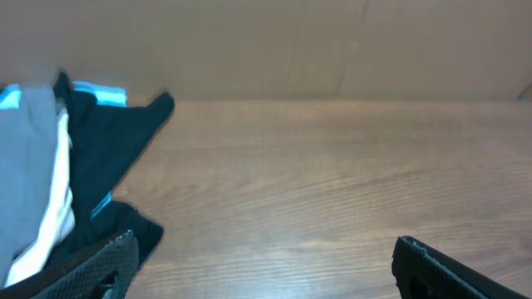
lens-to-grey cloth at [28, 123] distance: 0.371 m
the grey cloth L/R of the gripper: Left
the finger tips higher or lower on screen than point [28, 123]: Lower
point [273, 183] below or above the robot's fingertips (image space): Above
